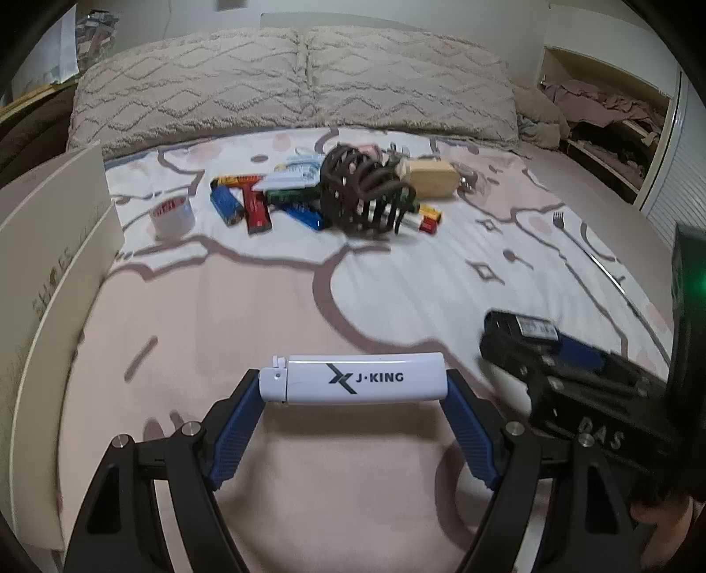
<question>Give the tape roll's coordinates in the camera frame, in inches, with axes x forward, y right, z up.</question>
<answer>7.9, -6.3, 3.0</answer>
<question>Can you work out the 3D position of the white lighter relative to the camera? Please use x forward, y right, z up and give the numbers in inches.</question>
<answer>4.1, 0.4, -1.2</answer>
